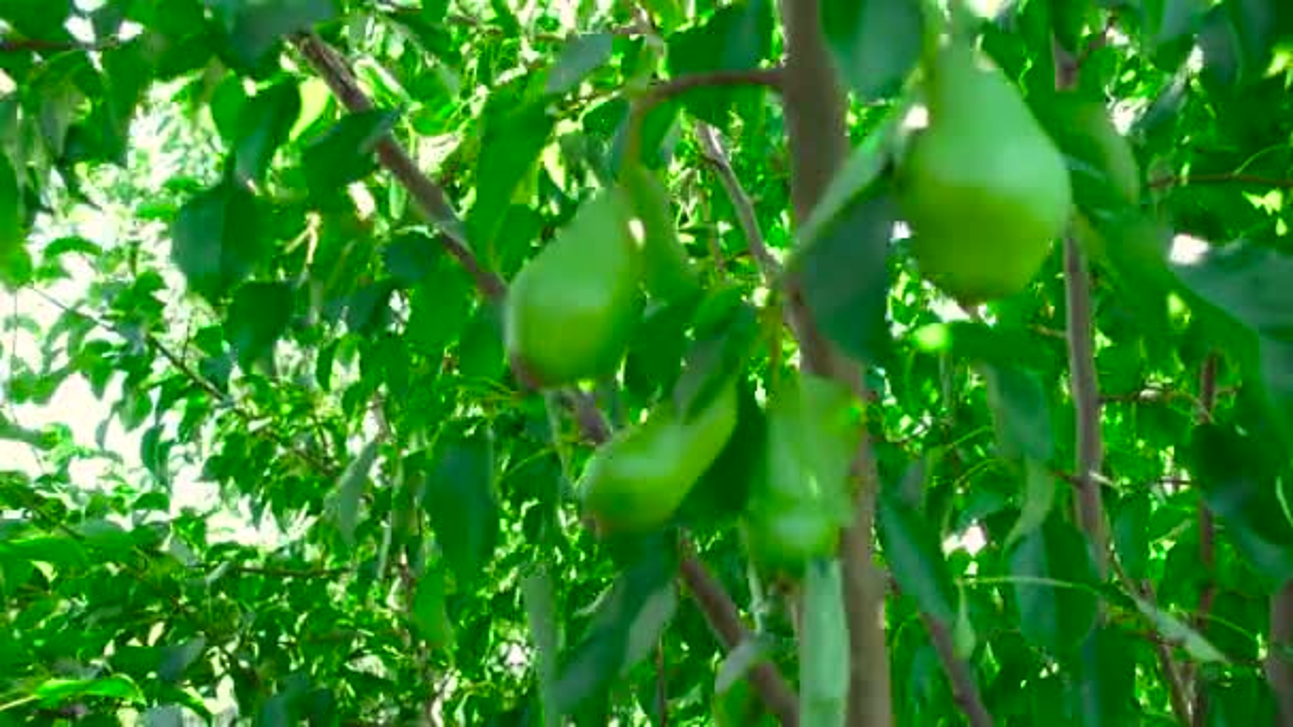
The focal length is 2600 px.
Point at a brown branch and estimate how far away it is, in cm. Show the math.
Pixel: (494, 290)
Edges: (309, 35), (794, 723)
Size in pixels = sqrt((794 - 309)^2 + (723 - 35)^2) = 842 px
Actual size: about 45.4 cm
Depth = focal length * actual size / size in pixels = 2600 * 45.4 / 842 = 140.2 cm
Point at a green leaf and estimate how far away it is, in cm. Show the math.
Pixel: (851, 279)
Edges: (849, 356), (853, 203)
Size in pixels = sqrt((853 - 849)^2 + (356 - 203)^2) = 153 px
Actual size: about 5.2 cm
Depth = focal length * actual size / size in pixels = 2600 * 5.2 / 153 = 88.4 cm
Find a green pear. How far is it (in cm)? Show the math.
Pixel: (981, 181)
Edges: (966, 45), (992, 298)
Size in pixels = sqrt((992 - 966)^2 + (298 - 45)^2) = 254 px
Actual size: about 8.1 cm
Depth = focal length * actual size / size in pixels = 2600 * 8.1 / 254 = 82.9 cm
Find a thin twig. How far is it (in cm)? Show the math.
Pixel: (1085, 398)
Edges: (1068, 237), (1102, 572)
Size in pixels = sqrt((1102 - 1068)^2 + (572 - 237)^2) = 337 px
Actual size: about 21.5 cm
Depth = focal length * actual size / size in pixels = 2600 * 21.5 / 337 = 165.9 cm
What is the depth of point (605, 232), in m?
0.939
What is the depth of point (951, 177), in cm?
82.6
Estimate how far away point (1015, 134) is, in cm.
83.2
